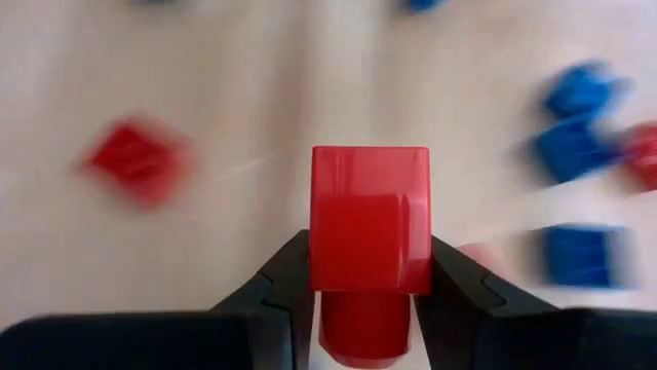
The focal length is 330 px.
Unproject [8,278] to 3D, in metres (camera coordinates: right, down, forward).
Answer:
(-0.144, 0.041, 0.148)

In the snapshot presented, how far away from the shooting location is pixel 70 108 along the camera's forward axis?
0.17 meters

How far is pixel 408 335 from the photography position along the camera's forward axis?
0.09 meters

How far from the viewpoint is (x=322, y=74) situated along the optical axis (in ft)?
0.65

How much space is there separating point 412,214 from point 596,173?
0.20 m

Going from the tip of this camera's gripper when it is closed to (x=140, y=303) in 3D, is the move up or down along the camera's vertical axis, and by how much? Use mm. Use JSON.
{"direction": "down", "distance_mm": 35}

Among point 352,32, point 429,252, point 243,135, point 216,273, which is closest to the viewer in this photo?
point 429,252

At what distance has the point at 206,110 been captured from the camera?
0.597 feet

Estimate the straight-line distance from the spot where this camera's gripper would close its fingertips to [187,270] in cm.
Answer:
9.6

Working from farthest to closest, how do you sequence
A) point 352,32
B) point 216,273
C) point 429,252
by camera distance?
1. point 352,32
2. point 216,273
3. point 429,252

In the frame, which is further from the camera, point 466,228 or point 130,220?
point 466,228

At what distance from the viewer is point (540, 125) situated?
0.689ft

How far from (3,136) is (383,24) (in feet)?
0.71

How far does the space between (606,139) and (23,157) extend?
308 millimetres

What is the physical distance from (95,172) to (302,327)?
0.12 meters

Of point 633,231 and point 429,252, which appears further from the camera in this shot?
point 633,231

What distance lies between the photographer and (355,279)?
0.08 meters

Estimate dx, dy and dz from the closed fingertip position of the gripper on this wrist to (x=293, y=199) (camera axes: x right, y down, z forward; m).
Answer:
(-0.030, -0.012, 0.066)

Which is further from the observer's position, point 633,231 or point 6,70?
point 633,231

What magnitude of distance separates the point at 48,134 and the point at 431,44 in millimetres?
224

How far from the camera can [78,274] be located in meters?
0.15

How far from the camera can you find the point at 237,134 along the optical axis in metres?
0.18

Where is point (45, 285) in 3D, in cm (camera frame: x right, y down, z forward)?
(-12.9, 4.4, 14.9)

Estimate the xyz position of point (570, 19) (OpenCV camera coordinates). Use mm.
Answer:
(174, -121, 239)

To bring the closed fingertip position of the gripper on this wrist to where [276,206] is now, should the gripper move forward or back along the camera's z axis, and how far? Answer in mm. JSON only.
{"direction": "forward", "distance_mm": 64}

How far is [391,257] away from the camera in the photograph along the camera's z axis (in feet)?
0.26
